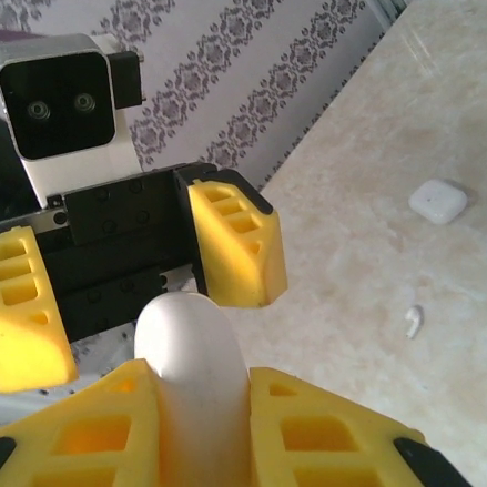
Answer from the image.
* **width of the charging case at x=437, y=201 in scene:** 0.054 m.
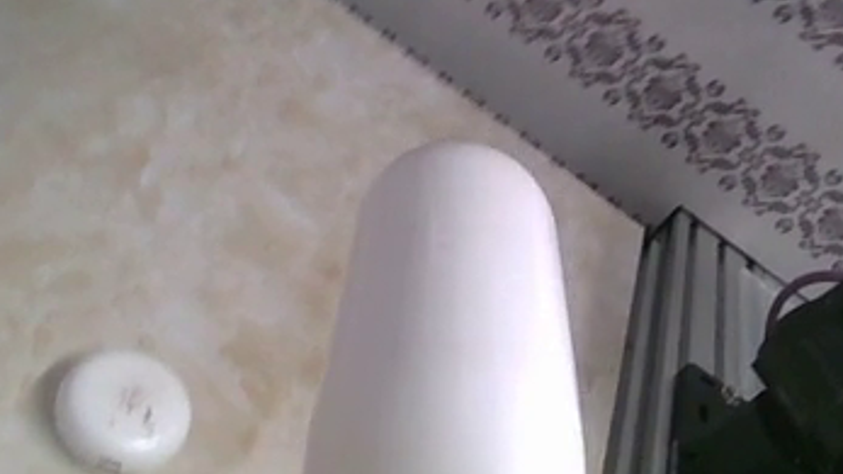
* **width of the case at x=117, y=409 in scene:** 0.050 m.
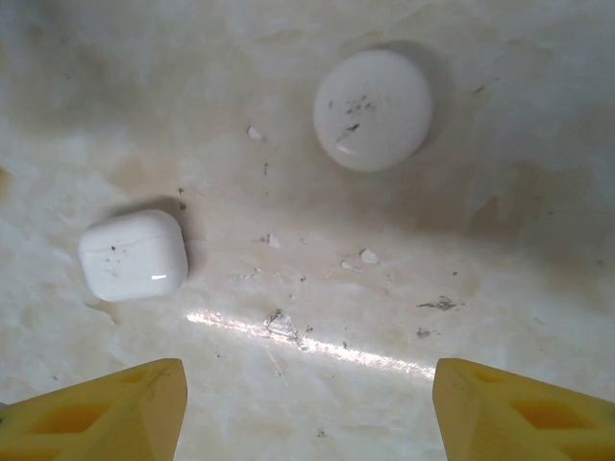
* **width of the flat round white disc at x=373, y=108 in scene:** 0.049 m.
